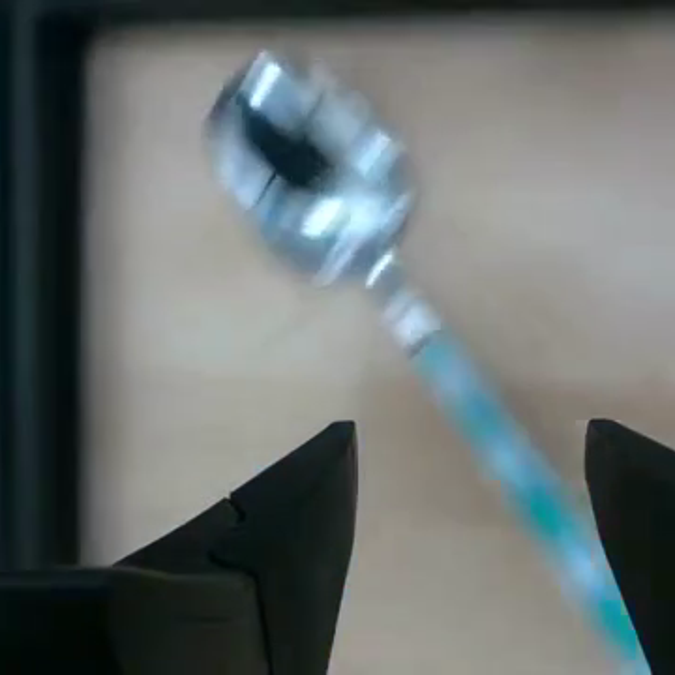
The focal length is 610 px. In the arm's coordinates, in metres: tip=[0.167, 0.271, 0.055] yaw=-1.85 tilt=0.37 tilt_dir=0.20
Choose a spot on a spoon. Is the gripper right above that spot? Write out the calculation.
Spoon: pixel (308, 156)
Spot straight below the gripper: (493, 407)
Error right in the picture ≈ -0.048 m
Error up in the picture ≈ 0.067 m
Picture right, in the arm's axes = (cos(yaw), sin(yaw)) = (cos(-1.85), sin(-1.85)) = (-0.276, -0.961)
Picture up, in the arm's axes = (-sin(yaw), cos(yaw)) = (0.961, -0.276)
Move = error right × picture right + error up × picture up = -0.048 × (-0.276, -0.961) + 0.067 × (0.961, -0.276) = (0.078, 0.028) m
Goal = tip + move = (0.167, 0.271) + (0.078, 0.028) = (0.245, 0.299) m
Length of the move = √(0.078² + 0.028²) = 0.083 m
Lined up (within 0.02 m)? 0.083 ≥ 0.02, so no
